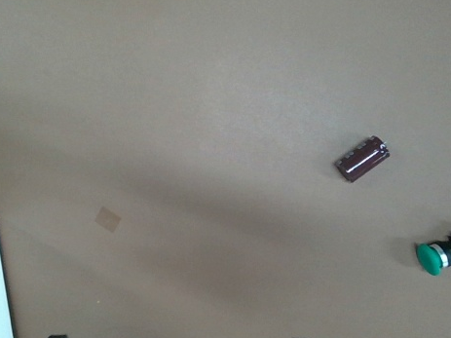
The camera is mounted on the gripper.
### Please work out how wide the brown capacitor is.
1. 7 mm 2. 4 mm 3. 14 mm 4. 28 mm
4

### In the real world, how long is the brown capacitor?
1. 197 mm 2. 104 mm 3. 55 mm 4. 374 mm
3

